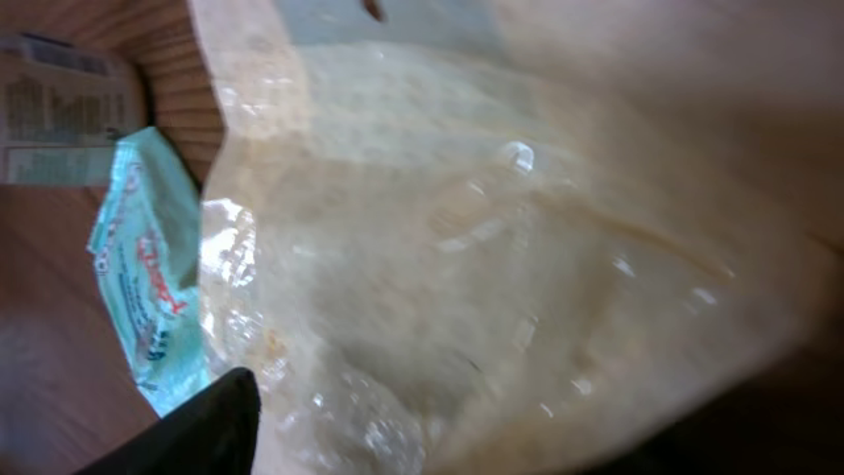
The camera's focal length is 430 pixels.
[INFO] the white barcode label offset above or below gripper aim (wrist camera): 6.6 centimetres up.
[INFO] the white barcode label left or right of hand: Left.
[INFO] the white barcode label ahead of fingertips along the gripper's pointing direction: 12.3 centimetres.
